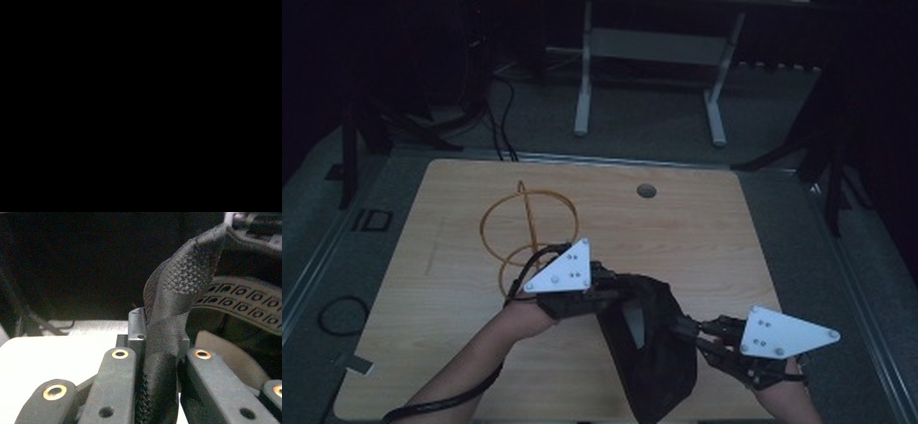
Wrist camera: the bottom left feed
Which of the garment at <163, 345> and the surface at <119, 267> is at the greater distance from the camera?
Answer:
The surface at <119, 267>
I want to know how far the surface at <166, 331> is from the camera. Roughly is fine.
Answer:
8 cm
Next, the distance between the surface at <119, 267> and the garment at <163, 345>. Roughly is fine.
Answer:
125 cm
how far away is the surface at <161, 320> from the camera in this shot
Roughly is fine.
Answer:
8 cm
Along the viewing direction, how far away is the surface at <33, 308>? Roughly is fine.
Answer:
136 cm
